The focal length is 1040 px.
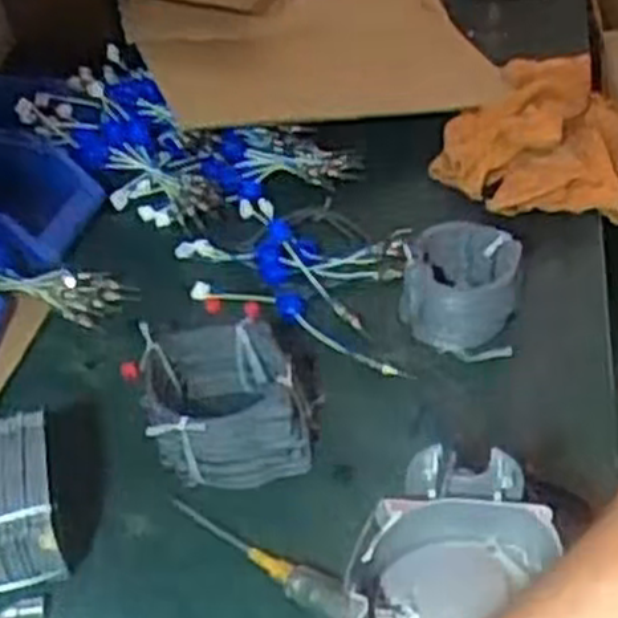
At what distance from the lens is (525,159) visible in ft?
3.72

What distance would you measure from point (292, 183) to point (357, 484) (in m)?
0.40

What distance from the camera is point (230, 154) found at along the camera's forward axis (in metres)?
1.12

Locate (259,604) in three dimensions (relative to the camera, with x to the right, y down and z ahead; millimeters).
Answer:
(-38, 225, 789)

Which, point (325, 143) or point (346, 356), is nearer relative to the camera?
point (346, 356)

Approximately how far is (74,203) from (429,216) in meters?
0.38

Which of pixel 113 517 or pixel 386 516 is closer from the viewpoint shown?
pixel 386 516

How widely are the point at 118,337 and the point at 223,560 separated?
10.35 inches

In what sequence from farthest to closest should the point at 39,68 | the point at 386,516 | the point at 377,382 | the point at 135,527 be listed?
the point at 39,68 → the point at 377,382 → the point at 135,527 → the point at 386,516

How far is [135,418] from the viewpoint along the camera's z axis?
3.090 ft

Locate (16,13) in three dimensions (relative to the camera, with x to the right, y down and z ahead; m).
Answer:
(-0.329, -0.332, 1.181)

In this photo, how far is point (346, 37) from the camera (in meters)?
1.27

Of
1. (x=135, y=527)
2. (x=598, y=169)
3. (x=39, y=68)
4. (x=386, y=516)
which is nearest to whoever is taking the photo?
(x=386, y=516)

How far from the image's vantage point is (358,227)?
1096 mm

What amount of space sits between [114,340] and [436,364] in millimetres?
303

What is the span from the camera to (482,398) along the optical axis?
93.8 centimetres

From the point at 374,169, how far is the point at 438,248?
0.23 metres

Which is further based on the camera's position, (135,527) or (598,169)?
(598,169)

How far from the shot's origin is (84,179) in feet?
3.66

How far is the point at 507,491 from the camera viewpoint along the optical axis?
59.6cm

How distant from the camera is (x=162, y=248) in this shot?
107.2 centimetres

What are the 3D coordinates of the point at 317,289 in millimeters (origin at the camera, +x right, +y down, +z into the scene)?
(9, -19, 1014)

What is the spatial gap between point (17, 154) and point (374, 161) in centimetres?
39.3
